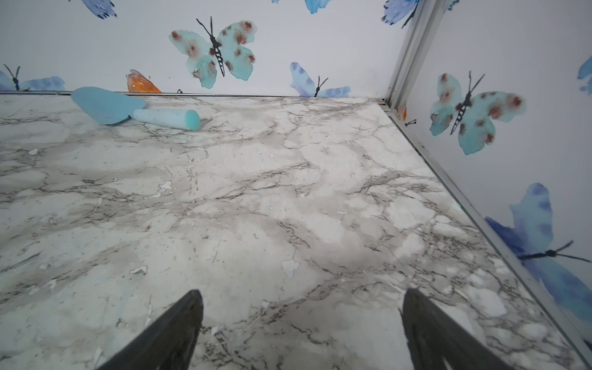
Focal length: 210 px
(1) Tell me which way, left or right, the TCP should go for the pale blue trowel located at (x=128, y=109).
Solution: left
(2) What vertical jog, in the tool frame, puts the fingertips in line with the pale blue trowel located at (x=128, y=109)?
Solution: 42 millimetres up
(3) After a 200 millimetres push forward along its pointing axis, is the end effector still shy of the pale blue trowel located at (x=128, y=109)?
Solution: yes
